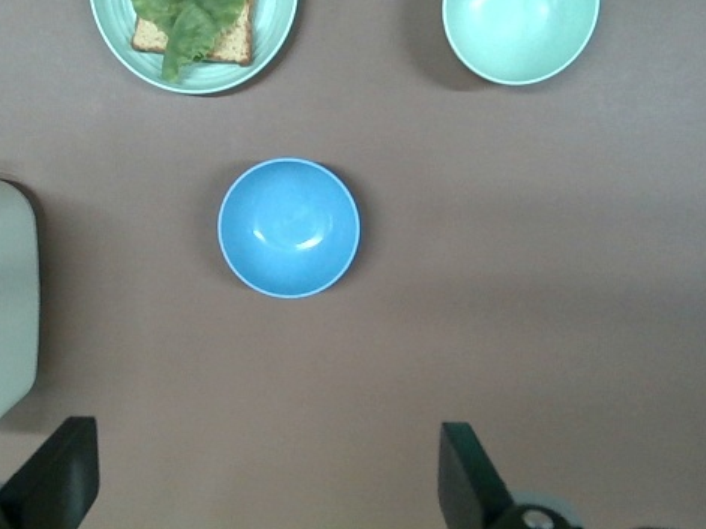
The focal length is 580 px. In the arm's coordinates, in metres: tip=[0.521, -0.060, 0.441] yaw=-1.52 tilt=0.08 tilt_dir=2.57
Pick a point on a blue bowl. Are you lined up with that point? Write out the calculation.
Blue bowl: at (290, 227)
Going straight down, the gripper lands at: (317, 228)
Gap right in the image ~ -0.028 m
Gap up in the image ~ 0.001 m
Image right, in the arm's axes = (cos(yaw), sin(yaw)) = (cos(-1.52), sin(-1.52)) = (0.051, -0.999)
Image up, in the arm's axes = (-sin(yaw), cos(yaw)) = (0.999, 0.051)
Move = gap right * image right + gap up * image up = -0.028 * (0.051, -0.999) + 0.001 * (0.999, 0.051) = (0.000, 0.028) m
Target = tip + move = (0.521, -0.060) + (0.000, 0.028) = (0.521, -0.032) m
Distance to move = sqrt(0.000**2 + 0.028**2) = 0.028 m
Lined up (within 0.02 m)? 0.028 >= 0.02, so no
